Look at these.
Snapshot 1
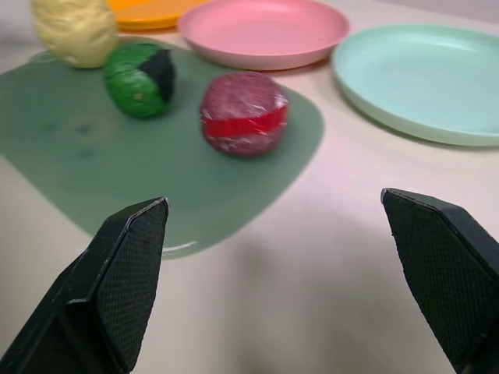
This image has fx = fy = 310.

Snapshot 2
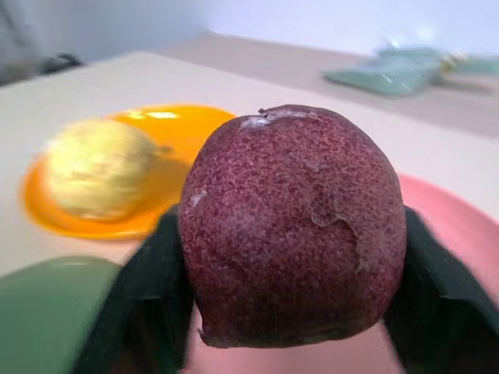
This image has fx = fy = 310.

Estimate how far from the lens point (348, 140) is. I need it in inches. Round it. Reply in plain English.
The distance from the camera to point (348, 140) is 3 in.

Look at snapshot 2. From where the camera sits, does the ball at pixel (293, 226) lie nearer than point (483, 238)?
yes

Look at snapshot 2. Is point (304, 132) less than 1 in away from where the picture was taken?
no

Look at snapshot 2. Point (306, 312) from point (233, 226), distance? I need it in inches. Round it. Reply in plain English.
distance from point (306, 312) to point (233, 226) is roughly 1 in

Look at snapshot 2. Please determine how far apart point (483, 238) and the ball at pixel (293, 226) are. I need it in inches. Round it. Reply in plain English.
The segment joining point (483, 238) and the ball at pixel (293, 226) has a length of 6 in.

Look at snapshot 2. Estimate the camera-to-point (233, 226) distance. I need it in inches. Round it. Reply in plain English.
The z-distance from the camera to point (233, 226) is 2 in.

